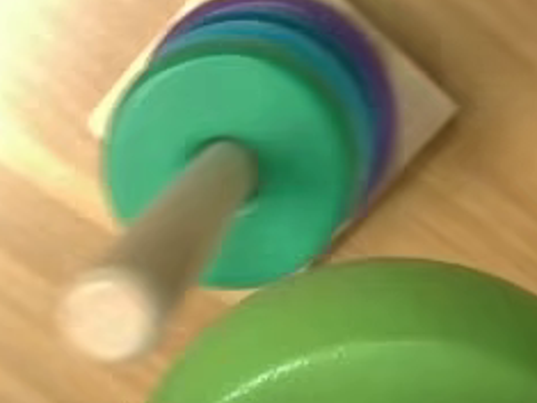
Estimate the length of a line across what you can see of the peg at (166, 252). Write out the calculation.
Real span ≈ 1.5 cm
Edges: (133, 221), (198, 283)
Span in pixels = √((198 − 133)² + (283 − 221)²) = 90 px
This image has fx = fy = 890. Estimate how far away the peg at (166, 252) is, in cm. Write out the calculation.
Depth = focal length × real span / span in pixels = 890 × 1.5 / 90 = 14.8 cm
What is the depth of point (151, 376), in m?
0.31
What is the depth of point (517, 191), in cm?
30.4
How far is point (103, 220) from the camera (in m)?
0.30
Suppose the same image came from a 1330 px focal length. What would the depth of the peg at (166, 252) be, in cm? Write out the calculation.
Depth = focal length × real span / span in pixels = 1330 × 1.5 / 90 = 22.2 cm
